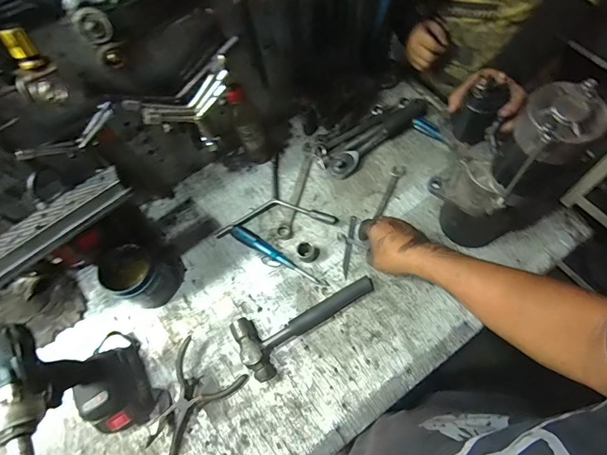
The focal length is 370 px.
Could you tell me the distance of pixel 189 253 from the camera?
71.8cm

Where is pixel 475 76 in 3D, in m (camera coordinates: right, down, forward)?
(0.224, -0.196, 0.459)

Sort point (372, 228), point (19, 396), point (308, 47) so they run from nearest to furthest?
point (19, 396), point (372, 228), point (308, 47)

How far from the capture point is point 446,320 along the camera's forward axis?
0.61 metres

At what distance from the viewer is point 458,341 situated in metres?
0.59

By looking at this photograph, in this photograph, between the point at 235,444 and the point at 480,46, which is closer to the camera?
the point at 235,444

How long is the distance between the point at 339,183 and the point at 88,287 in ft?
1.69

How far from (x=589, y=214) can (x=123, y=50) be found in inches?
54.17

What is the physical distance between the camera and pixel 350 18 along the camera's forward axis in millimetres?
682

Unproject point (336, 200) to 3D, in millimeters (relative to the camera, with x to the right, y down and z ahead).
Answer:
(68, -55, 722)

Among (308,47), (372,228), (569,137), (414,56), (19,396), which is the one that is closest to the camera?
(569,137)

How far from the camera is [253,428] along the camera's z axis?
0.58 metres

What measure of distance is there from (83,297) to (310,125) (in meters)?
0.55

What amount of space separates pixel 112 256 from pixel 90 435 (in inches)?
11.26

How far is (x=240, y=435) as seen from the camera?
0.58 metres

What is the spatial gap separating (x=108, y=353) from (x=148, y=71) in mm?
434

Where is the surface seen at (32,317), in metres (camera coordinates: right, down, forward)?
(-0.479, 0.161, 0.692)

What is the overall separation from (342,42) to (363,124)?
16.9 centimetres

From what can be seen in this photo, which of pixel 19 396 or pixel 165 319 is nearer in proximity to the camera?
pixel 19 396

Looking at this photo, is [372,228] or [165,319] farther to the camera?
[165,319]

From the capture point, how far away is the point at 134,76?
54.7 cm

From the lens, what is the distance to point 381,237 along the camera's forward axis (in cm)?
55.1

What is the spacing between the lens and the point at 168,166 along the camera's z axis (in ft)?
2.45
